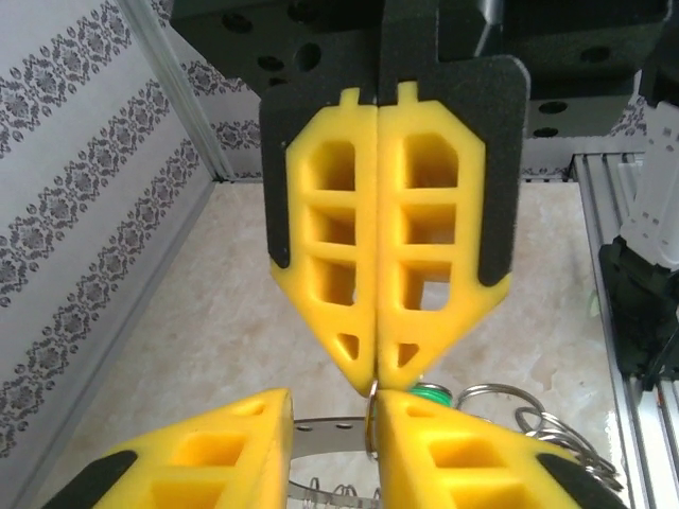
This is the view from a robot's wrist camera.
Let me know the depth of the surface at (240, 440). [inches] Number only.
2.8
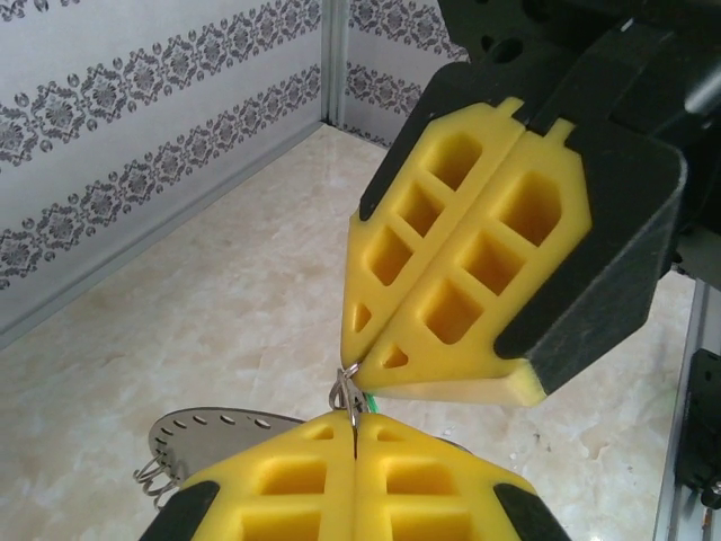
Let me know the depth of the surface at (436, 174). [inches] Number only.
3.6
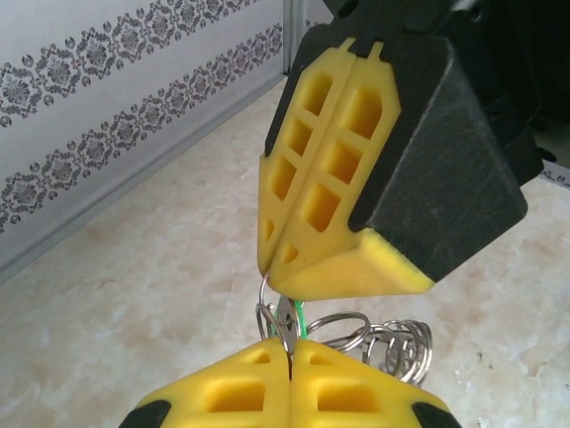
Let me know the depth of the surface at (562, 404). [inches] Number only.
17.3
